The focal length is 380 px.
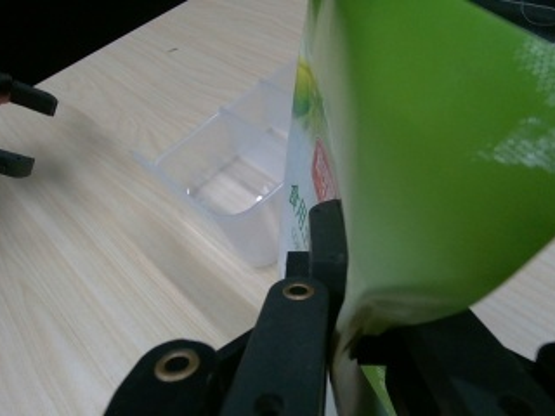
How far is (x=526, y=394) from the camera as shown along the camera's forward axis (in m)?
0.049

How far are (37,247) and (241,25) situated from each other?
0.403 m

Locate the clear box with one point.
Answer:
(229, 177)

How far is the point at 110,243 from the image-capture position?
0.362 meters

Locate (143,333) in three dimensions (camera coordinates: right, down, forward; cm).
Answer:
(-10.5, 9.9, 30.2)

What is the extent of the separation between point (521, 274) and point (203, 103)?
0.380 metres

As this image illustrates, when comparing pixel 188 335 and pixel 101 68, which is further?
pixel 101 68

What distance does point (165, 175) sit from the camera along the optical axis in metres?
0.325

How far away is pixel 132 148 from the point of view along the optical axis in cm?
43.9

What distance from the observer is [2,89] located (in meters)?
0.386

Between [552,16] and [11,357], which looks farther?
[552,16]

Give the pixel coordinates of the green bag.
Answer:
[460, 156]

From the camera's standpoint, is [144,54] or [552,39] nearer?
[144,54]

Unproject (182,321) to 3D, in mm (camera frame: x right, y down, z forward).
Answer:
(-74, 90, 302)

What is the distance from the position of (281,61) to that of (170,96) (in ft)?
0.486

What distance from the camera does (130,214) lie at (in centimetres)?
38.0

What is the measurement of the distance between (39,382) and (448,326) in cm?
33.0

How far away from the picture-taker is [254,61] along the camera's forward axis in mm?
500

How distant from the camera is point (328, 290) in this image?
0.268 feet
